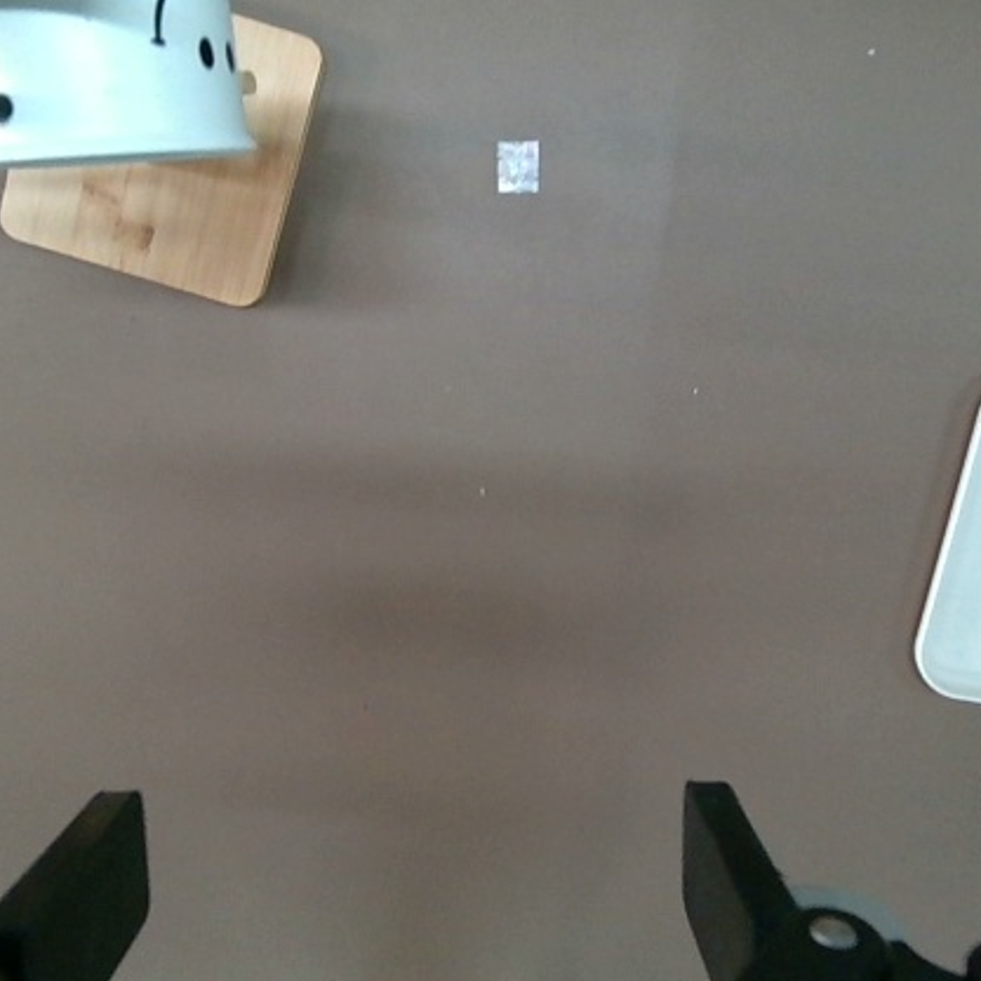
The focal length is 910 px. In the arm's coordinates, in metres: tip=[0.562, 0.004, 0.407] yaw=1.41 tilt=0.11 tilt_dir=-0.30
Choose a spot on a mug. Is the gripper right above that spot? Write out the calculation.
Mug: pixel (74, 29)
Spot straight below the gripper: (471, 431)
Offset right in the image ≈ -0.103 m
Offset up in the image ≈ 0.166 m
Image right, in the arm's axes = (cos(yaw), sin(yaw)) = (cos(1.41), sin(1.41)) = (0.160, 0.987)
Image up, in the arm's axes = (-sin(yaw), cos(yaw)) = (-0.987, 0.160)
Move = offset right × image right + offset up × image up = -0.103 × (0.160, 0.987) + 0.166 × (-0.987, 0.160) = (-0.180, -0.075) m
New position = tip + move = (0.562, 0.004) + (-0.180, -0.075) = (0.382, -0.071) m
Distance to move = √((-0.180)² + (-0.075)²) = 0.195 m
Lined up (within 0.02 m)? 0.195 ≥ 0.02, so no
